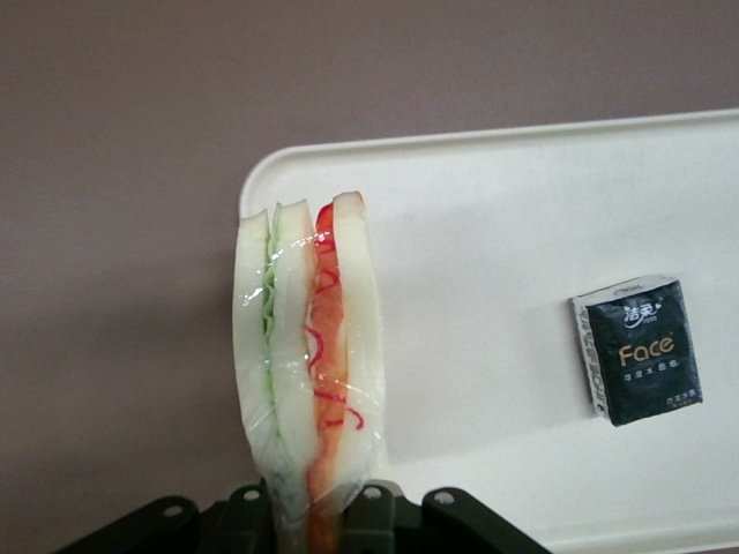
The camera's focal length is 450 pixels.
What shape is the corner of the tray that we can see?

The tray's visible corner is smoothly rounded.

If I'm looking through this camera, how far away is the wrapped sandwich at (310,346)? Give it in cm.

11.5 cm

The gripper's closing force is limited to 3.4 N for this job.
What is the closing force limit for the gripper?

3.4 N

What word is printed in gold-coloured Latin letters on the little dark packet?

Face

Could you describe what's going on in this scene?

A black gripper at the bottom edge is by a sandwich in clear plastic wrap, near the corner of a white tray. A small dark packet with printed lettering lies on the tray to the right. The surface around the tray is a plain brownish grey.

